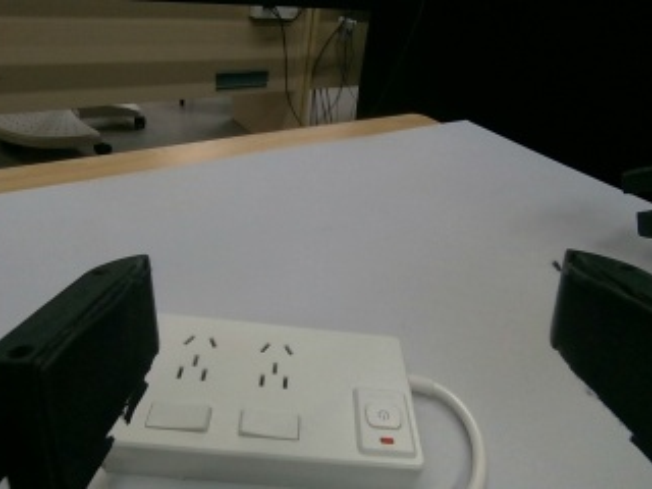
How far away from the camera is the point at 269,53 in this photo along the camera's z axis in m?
1.63

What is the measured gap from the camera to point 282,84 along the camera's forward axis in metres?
1.73

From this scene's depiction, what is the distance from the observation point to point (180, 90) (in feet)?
4.97

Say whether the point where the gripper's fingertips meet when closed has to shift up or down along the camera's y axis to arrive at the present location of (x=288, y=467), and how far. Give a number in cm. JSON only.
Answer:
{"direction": "down", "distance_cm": 9.8}

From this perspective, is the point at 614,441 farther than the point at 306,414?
Yes

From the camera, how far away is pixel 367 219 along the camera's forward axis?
0.45 m

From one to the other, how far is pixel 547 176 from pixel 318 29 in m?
1.34

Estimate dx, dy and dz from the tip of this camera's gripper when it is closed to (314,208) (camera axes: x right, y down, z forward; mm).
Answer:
(-17, -44, 335)

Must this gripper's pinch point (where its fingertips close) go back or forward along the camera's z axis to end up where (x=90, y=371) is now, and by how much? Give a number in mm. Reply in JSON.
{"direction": "back", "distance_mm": 47}

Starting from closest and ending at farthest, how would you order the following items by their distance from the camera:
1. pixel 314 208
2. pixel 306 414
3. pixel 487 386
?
pixel 306 414 → pixel 487 386 → pixel 314 208

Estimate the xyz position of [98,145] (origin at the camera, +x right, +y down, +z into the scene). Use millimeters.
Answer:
(-925, -403, 1756)

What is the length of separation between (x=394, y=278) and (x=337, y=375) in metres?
0.14

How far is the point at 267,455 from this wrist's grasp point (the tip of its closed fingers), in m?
0.13

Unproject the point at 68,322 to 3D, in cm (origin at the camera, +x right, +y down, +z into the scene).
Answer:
(-3.9, 1.2, 6.5)

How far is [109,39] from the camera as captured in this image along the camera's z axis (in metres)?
1.30

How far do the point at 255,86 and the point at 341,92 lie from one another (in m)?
0.44

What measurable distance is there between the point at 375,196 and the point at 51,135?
162.8cm

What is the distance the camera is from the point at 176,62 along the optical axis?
1.45 meters

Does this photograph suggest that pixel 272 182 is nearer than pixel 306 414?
No

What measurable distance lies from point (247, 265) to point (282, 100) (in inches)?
63.57

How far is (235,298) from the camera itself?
323mm

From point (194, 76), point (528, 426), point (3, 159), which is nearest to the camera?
point (528, 426)

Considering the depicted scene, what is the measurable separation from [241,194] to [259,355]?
236 millimetres

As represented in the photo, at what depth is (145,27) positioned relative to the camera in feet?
4.41

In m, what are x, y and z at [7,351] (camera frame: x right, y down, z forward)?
(-0.043, 0.014, 0.058)

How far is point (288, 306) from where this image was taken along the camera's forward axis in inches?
12.80

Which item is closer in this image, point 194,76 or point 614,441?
point 614,441
